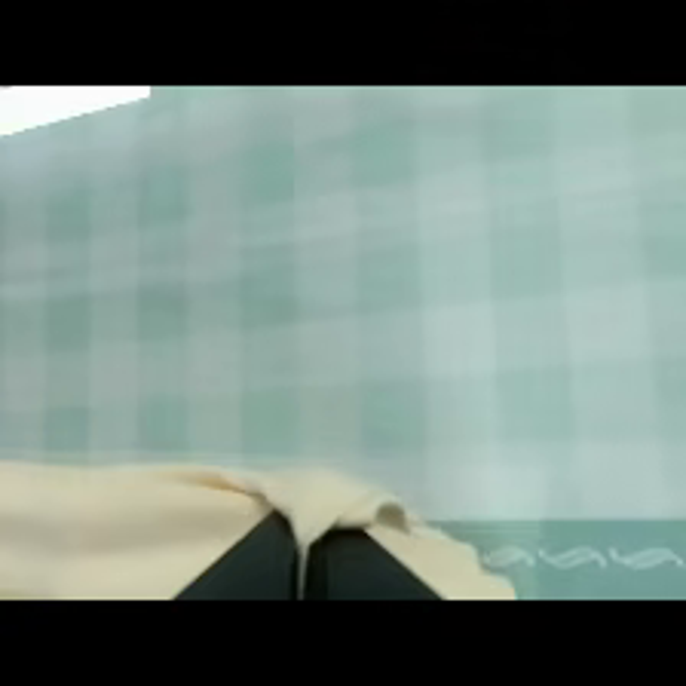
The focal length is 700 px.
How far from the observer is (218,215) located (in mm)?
485

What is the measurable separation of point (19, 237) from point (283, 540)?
0.463 meters

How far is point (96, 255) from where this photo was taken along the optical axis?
516mm

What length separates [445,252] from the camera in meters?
0.426

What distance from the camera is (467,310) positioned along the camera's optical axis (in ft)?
1.362

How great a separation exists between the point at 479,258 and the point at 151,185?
0.795 ft

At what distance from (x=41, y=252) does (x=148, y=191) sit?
10.0 cm

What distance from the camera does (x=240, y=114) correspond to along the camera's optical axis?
49.2 centimetres

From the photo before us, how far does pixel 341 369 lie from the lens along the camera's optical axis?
1.433 feet

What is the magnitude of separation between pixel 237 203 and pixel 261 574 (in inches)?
14.87

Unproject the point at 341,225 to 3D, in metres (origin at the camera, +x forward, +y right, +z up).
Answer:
(0.453, 0.028, 0.101)

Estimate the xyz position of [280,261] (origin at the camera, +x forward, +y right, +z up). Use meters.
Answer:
(0.463, -0.012, 0.079)

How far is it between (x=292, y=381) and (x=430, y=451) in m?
0.098

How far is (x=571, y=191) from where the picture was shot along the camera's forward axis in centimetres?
40.7

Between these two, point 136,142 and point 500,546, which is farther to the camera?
point 136,142

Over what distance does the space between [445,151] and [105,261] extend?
0.821 feet

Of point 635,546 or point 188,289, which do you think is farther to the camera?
point 188,289

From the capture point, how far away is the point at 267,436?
44.8cm

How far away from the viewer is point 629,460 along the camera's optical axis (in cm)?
37.0

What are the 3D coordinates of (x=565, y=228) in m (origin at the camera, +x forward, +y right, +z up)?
(0.404, 0.154, 0.088)
